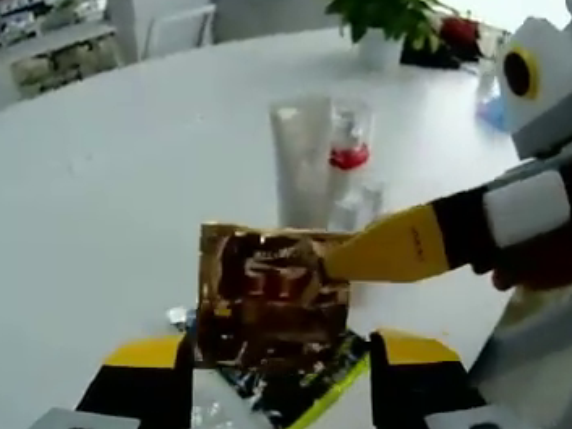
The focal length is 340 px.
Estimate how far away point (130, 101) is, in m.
0.76
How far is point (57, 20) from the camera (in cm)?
305.8
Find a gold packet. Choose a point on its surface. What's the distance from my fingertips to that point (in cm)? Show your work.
Where the fingertips would meet: pixel (261, 323), depth ≈ 12.4 cm
Gold packet: pixel (264, 316), depth ≈ 13.0 cm
Forward = object depth − fingertip depth = 13.0 − 12.4 = 0.6 cm
Right of the fingertips ≈ 0.1 cm
Down from the fingertips ≈ -0.1 cm
Straight-line distance = √(forward² + right² + down²) = √(0.6² + 0.1² + (-0.1)²) = 0.6 cm
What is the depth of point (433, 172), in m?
0.50
